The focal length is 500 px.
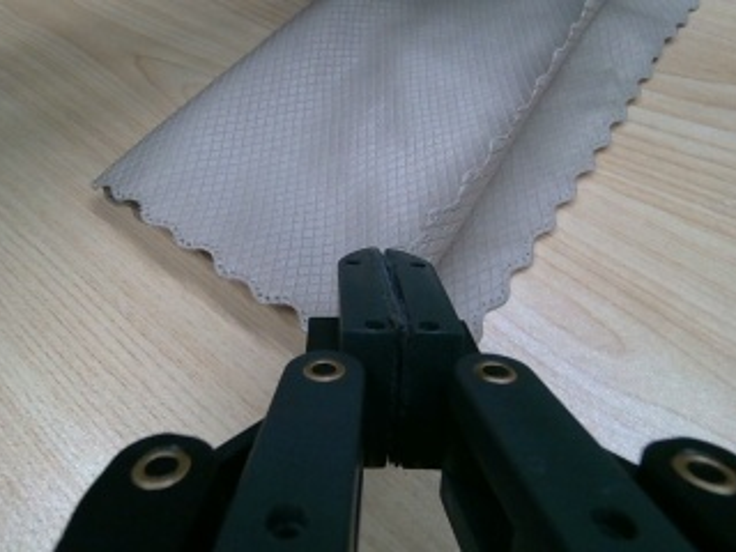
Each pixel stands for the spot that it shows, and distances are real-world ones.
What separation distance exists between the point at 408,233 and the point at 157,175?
0.08 m

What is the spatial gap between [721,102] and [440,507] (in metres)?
0.16

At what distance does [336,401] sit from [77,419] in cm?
8.6

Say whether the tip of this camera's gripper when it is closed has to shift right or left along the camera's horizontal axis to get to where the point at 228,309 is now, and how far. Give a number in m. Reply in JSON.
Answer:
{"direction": "left", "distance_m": 0.040}

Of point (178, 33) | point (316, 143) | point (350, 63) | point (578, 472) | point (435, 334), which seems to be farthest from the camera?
point (178, 33)

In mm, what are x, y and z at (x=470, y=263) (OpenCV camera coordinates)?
(26, -3, 130)

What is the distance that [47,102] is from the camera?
0.18 metres

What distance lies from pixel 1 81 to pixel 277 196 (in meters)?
0.14

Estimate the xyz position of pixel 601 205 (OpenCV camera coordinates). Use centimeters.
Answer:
(6.9, -2.1, 15.1)

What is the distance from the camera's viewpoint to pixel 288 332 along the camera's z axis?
0.13m

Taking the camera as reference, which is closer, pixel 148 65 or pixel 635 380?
pixel 635 380

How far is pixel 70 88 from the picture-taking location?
188 mm

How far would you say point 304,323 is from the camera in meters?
0.12

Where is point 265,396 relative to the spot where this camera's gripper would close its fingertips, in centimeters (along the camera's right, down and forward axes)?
(-2.7, 2.1, 0.8)

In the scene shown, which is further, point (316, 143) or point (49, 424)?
point (316, 143)

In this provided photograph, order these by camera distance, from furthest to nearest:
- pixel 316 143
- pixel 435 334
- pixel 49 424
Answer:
1. pixel 316 143
2. pixel 49 424
3. pixel 435 334

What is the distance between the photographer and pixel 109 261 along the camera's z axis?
0.14m

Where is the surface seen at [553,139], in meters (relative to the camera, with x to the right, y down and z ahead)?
(0.060, -0.044, 0.165)

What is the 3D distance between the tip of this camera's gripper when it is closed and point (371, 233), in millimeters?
33

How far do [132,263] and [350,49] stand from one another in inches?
4.44

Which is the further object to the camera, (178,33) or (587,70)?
(178,33)

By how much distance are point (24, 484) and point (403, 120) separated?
0.15m

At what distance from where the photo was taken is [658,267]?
139 millimetres

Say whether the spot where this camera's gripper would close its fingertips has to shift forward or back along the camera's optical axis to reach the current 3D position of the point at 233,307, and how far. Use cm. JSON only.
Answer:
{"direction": "forward", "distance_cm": 2.1}

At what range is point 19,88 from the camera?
189 millimetres

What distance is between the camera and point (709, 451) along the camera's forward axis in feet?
0.20

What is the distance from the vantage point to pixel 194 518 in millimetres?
51
